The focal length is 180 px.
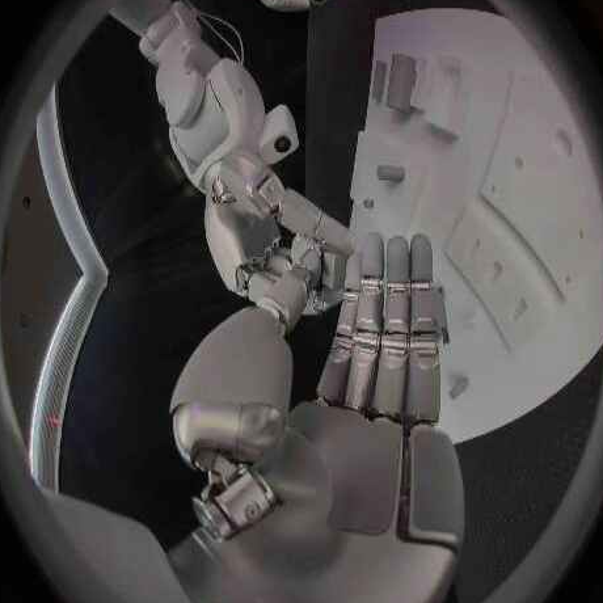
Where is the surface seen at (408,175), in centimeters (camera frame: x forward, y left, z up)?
(17.6, -13.1, 12.6)

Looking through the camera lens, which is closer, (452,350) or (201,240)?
(452,350)

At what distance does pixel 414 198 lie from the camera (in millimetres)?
180

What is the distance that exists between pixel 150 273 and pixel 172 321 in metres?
0.663

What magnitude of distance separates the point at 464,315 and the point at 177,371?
1.000 meters

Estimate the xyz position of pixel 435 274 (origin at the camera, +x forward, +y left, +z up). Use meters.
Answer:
(0.175, -0.159, 0.026)

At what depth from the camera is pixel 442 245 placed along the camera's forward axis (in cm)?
16.1

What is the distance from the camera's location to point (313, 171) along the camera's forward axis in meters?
0.551

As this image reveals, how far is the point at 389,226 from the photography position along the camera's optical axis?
235 millimetres

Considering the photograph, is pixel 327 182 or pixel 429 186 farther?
pixel 327 182

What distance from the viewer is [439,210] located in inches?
6.07

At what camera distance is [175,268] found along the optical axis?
1217 millimetres

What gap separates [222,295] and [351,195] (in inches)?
35.92

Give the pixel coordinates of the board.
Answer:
(530, 210)

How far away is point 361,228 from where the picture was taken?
0.325 meters

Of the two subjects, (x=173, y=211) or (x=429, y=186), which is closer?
(x=429, y=186)

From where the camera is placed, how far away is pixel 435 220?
0.163 meters

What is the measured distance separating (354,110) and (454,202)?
0.816 ft
